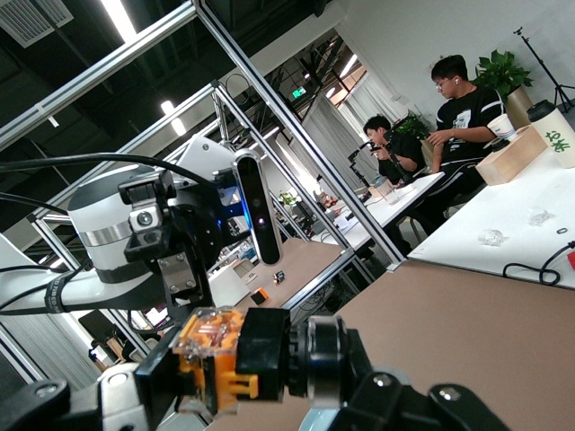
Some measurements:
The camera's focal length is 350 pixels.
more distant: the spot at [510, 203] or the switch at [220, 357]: spot at [510, 203]
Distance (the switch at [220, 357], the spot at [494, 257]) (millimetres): 912
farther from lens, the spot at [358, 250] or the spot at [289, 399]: spot at [358, 250]
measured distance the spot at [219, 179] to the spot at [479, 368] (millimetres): 576
